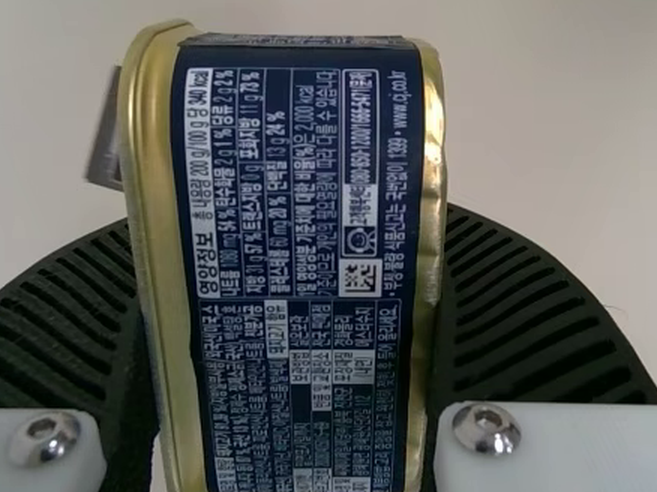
Distance between pixel (x=366, y=315) and the label at pixel (x=288, y=215) please 21 mm
Distance between pixel (x=542, y=179) and pixel (x=12, y=407) please 236 mm
Distance between pixel (x=513, y=365) and pixel (x=525, y=345) please 4 mm
Distance between pixel (x=398, y=135) and pixel (x=458, y=431) please 43 mm
Which is closer: pixel (x=542, y=179), pixel (x=366, y=315)? Pixel (x=366, y=315)
